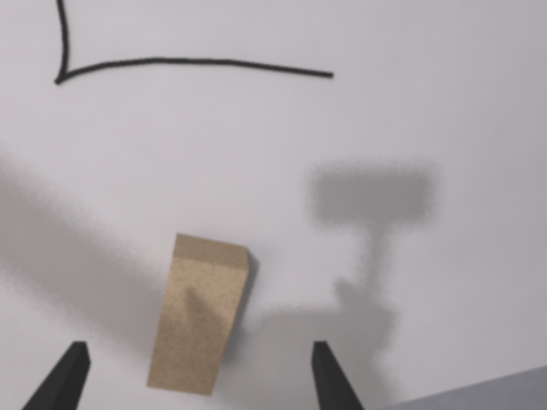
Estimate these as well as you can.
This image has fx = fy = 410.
You're trying to reach the spot at [166, 138]. Move left or right?
A) right
B) left
Answer:
B)
What's the approach-axis offset to the box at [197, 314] from the fingertips?
A) 5.2 cm
B) 10.4 cm
Answer:
B)
How far is the spot at [166, 138] beyond where the jaws currently end, along the gripper axis?
A) 14.5 cm
B) 8.4 cm
Answer:
A)
how far ahead along the gripper direction is the spot at [178, 5]
A) 43.7 cm
B) 14.8 cm
C) 21.3 cm
D) 30.5 cm
Answer:
B)
how much left or right till im lined up with the box
Answer:
left 1.1 cm
Need depth of the spot at [170, 96] from the camera.
A) 44.7 cm
B) 25.1 cm
Answer:
B)
